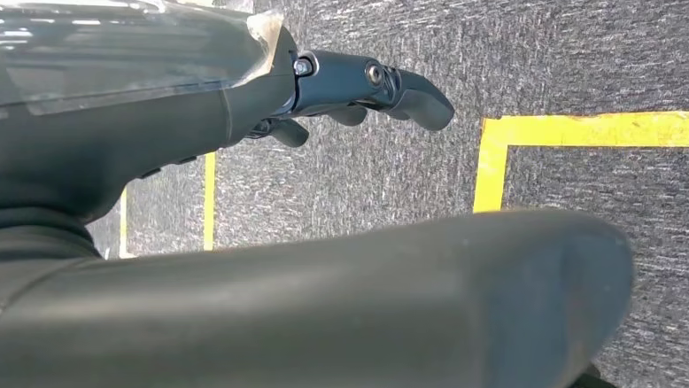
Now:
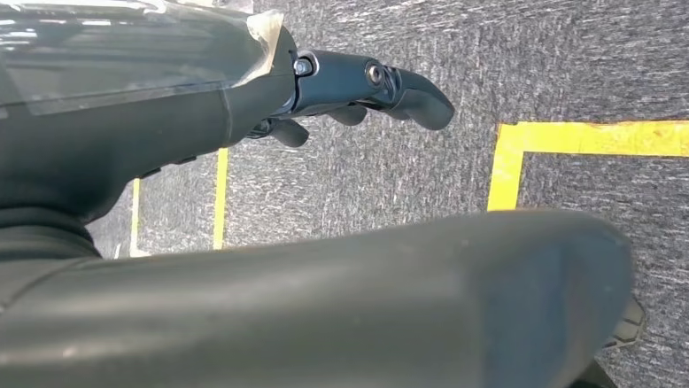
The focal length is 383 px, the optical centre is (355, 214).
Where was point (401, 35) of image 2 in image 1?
[384, 32]
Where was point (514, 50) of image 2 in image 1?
[495, 44]
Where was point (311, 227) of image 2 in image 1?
[301, 225]
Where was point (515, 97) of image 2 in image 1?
[499, 92]
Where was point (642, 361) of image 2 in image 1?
[626, 346]
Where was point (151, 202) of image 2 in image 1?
[140, 205]
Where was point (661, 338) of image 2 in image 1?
[643, 324]
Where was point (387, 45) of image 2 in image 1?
[371, 42]
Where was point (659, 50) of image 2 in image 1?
[635, 42]
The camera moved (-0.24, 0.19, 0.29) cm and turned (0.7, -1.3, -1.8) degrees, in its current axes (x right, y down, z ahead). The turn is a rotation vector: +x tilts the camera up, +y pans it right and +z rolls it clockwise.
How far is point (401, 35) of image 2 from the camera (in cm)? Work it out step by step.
Match in image 1: (384, 32)
Lens distortion: small
Corrected for the turn = (384, 32) rotated by (-0.7, 1.3, 1.8) degrees = (398, 38)
Shift in x = 398 - 401 = -3 px, too small to triangulate
Estimated depth ~ 39.3 cm
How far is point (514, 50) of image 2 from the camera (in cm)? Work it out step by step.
Match in image 1: (495, 44)
Lens distortion: small
Corrected for the turn = (495, 44) rotated by (-0.7, 1.3, 1.8) degrees = (509, 53)
Shift in x = 509 - 514 = -5 px, too small to triangulate
Estimated depth ~ 33.4 cm
